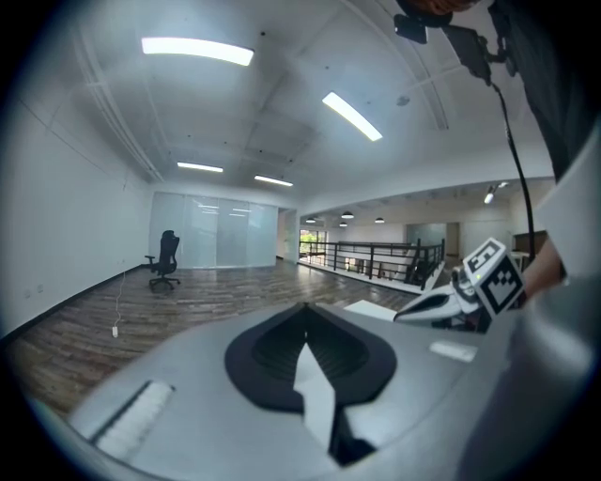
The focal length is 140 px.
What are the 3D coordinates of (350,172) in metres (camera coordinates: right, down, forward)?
(1.372, -1.740, 3.599)

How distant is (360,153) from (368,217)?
9.584ft

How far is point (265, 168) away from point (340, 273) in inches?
156.70

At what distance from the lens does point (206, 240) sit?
3662 millimetres

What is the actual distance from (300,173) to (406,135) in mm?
3183

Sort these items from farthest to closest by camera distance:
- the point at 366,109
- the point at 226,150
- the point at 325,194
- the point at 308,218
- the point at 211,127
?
the point at 308,218 > the point at 325,194 > the point at 226,150 > the point at 211,127 > the point at 366,109

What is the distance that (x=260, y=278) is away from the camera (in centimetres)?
327.6

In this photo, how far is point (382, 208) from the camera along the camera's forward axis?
529.3 centimetres

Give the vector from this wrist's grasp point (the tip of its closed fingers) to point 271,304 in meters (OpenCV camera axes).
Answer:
(-0.447, 1.000, 1.890)

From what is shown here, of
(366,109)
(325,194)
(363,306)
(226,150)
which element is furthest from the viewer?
(325,194)

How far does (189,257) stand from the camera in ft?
11.077

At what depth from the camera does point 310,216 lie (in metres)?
5.279

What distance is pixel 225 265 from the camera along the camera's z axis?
3.954 metres

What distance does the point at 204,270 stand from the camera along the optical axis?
11.301ft

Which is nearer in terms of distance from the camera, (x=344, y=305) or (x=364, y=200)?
(x=344, y=305)

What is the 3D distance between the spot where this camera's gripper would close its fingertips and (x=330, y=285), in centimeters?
318.1

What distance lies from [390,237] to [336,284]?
3.470 metres

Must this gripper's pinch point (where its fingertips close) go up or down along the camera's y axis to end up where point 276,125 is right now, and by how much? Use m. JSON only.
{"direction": "up", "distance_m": 2.488}

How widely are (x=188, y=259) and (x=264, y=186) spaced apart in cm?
331.4

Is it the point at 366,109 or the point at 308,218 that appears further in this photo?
the point at 308,218

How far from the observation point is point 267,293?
2.397 m

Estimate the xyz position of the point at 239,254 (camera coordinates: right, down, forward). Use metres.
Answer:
(-1.901, 0.582, 4.204)

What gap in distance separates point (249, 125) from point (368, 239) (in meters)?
5.506

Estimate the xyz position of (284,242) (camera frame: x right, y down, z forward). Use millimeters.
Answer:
(-686, 300, 5749)

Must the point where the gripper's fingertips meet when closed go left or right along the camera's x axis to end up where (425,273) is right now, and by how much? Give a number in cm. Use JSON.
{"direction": "right", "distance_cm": 247.7}

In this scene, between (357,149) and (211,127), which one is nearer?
(211,127)

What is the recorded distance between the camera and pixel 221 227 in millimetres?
3915
